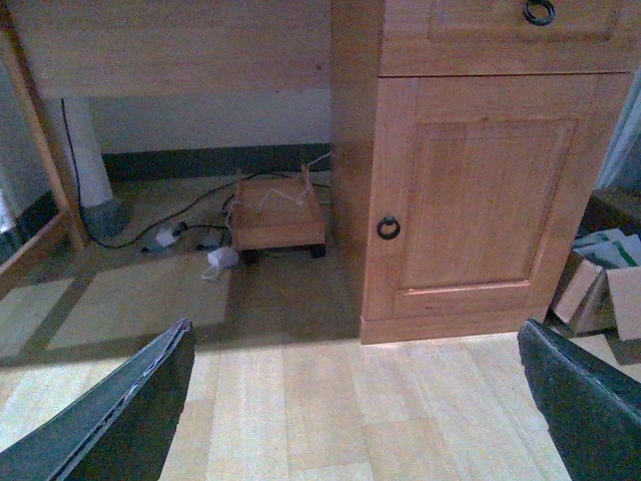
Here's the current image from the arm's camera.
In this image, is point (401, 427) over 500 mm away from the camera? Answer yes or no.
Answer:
Yes.
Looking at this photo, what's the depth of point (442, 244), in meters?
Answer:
0.732 m.
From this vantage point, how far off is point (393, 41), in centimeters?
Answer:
55.7 cm.
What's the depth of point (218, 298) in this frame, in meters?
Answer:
1.004 m.
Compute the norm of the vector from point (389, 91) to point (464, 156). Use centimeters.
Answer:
17.4 cm.
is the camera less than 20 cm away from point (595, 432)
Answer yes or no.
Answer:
Yes.
